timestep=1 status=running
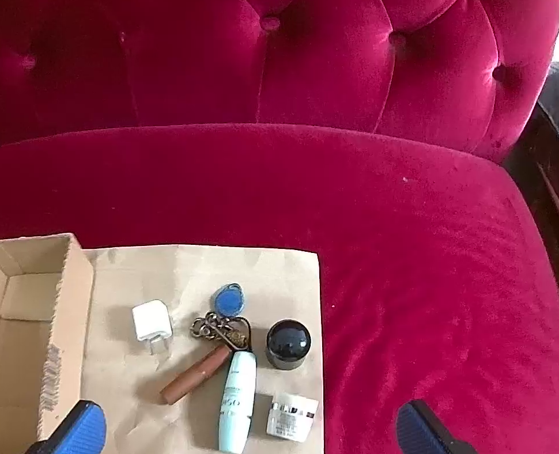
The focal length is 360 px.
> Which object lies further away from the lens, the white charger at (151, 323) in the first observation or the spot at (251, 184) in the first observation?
spot at (251, 184) in the first observation
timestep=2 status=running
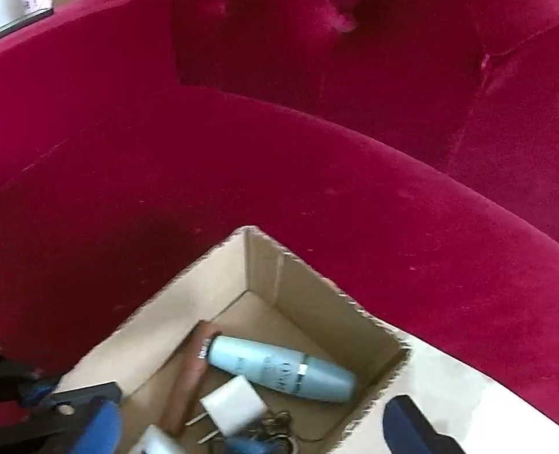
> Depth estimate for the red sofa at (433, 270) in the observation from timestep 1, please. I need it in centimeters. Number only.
38
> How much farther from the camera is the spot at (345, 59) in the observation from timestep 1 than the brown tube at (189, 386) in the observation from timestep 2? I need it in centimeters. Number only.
25
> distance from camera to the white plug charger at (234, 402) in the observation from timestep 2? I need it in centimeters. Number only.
18
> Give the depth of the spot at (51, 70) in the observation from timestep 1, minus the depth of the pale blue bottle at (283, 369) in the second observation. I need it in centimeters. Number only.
22
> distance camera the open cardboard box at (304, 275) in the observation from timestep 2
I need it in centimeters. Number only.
19
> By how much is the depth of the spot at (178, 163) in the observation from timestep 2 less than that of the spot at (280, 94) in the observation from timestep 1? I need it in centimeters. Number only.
11
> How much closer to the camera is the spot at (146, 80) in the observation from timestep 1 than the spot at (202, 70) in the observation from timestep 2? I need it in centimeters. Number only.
8
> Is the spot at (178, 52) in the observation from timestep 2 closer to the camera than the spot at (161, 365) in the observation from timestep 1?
No
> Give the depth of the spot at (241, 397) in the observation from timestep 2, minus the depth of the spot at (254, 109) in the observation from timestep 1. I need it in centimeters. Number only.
-32
